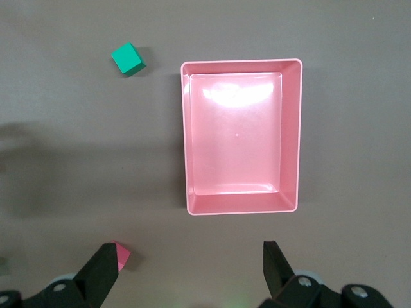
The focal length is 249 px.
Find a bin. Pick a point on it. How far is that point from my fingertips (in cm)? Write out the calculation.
Where the fingertips would meet: pixel (190, 245), depth ≈ 16.4 cm
Bin: pixel (295, 135), depth ≈ 52.6 cm
Ahead = object depth - fingertip depth = 52.6 - 16.4 = 36.2 cm
Right of the fingertips ≈ 19.9 cm
Down from the fingertips ≈ -10.2 cm
Distance = √(ahead² + right² + down²) = √(36.2² + 19.9² + (-10.2)²) = 42.5 cm
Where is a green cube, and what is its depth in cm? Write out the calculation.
Location: (128, 59)
Opposite edges: (117, 67), (139, 53)
Apparent size = √((139 - 117)² + (67 - 53)²) = 26 px
True size ≈ 5.4 cm
Distance = focal length × true size / apparent size = 249 × 5.4 / 26 = 51.7 cm
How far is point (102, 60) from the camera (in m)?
0.576
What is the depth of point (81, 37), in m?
0.566
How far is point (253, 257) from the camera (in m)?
0.673
